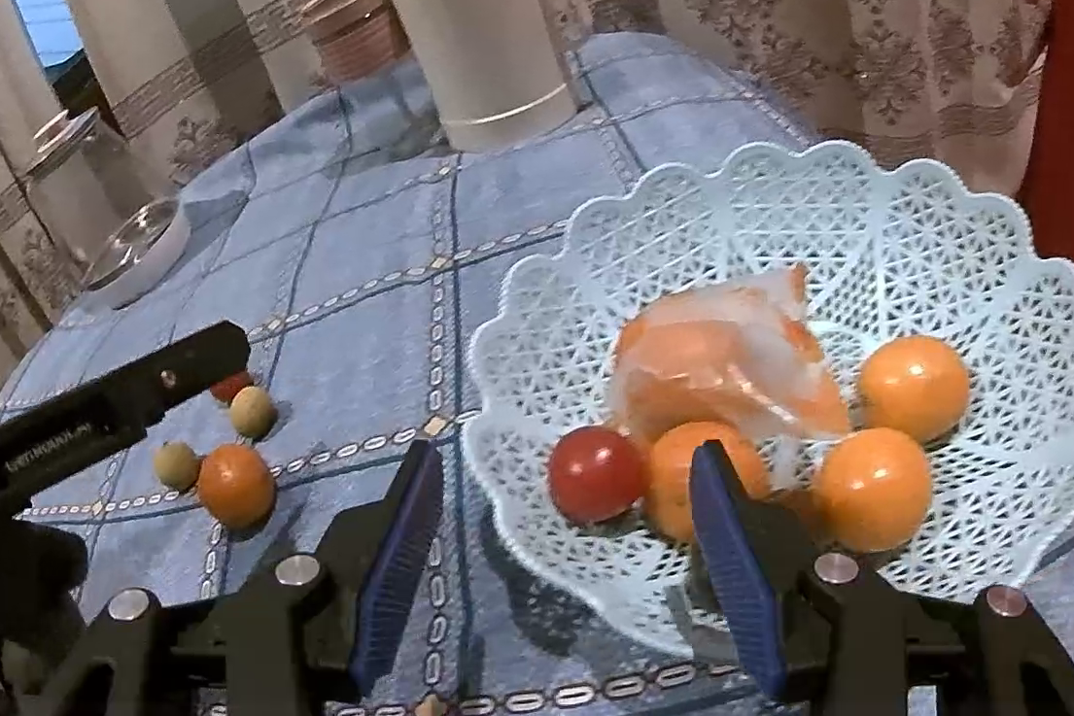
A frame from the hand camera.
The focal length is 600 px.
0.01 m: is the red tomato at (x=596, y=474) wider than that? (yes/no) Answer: yes
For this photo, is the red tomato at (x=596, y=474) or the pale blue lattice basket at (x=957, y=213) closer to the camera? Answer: the red tomato
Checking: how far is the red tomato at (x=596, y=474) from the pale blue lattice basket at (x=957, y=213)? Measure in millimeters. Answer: 176 mm
